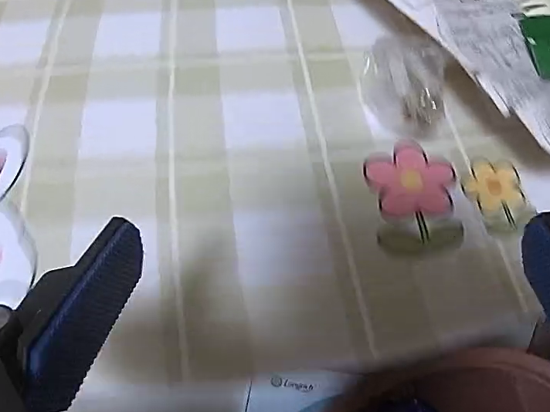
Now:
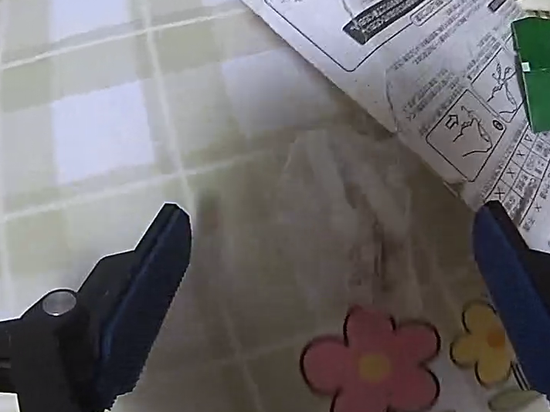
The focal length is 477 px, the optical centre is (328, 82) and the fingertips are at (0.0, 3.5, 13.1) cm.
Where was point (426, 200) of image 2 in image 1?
[455, 90]
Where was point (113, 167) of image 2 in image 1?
[257, 47]
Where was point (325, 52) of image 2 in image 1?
out of view
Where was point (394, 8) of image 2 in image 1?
out of view
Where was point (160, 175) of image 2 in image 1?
[287, 55]
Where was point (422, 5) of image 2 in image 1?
out of view
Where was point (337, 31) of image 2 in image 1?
out of view
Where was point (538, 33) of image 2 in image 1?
[542, 22]
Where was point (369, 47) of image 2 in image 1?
out of view
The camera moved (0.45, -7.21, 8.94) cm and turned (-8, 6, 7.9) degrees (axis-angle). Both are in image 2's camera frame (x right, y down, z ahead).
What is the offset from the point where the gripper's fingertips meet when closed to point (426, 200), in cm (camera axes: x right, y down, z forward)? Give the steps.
Same point in image 1: (455, 90)
Lens distortion: small
Corrected for the turn = (455, 90) rotated by (8, -6, -7.9) degrees = (399, 10)
Shift in y = 10 − 200 = -190 px
Pixels from centre = 10 − 82 = -72 px
Depth = (focal length × move down − pixels from centre × move ahead) ÷ shift = (477 × (-7.21) − (-72) × 8.94) ÷ (-190) = (-3439.17 − (-643.68)) ÷ (-190) = -2795.49 ÷ (-190) = 14.7 cm
Right of the camera ≈ 3.1 cm
Down from the camera ≈ 3.8 cm
From the fingertips = (right, down, depth) − fingertips = (3.1, 3.8, 14.7) − (0.0, 3.5, 13.1) = (3.1, 0.3, 1.6) cm
If I closed now, would that point be between the fingertips? maybe
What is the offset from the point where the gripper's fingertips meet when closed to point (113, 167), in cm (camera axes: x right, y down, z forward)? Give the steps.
Same point in image 1: (257, 47)
Lens distortion: significant, but it mostly cancels in the depth
Corrected for the turn = (257, 47) rotated by (8, -6, -7.9) degrees = (194, -8)
Shift in y = -8 − 167 = -175 px
Pixels from centre = -8 − 82 = -90 px
Depth = (focal length × move down − pixels from centre × move ahead) ÷ shift = (477 × (-7.21) − (-90) × 8.94) ÷ (-175) = (-3439.17 − (-804.6)) ÷ (-175) = -2634.57 ÷ (-175) = 15.1 cm
Right of the camera ≈ -7.4 cm
Down from the camera ≈ 2.9 cm
From the fingertips = (right, down, depth) − fingertips = (-7.4, 2.9, 15.1) − (0.0, 3.5, 13.1) = (-7.4, -0.6, 2.0) cm
If I closed now, would that point be between the fingertips? no
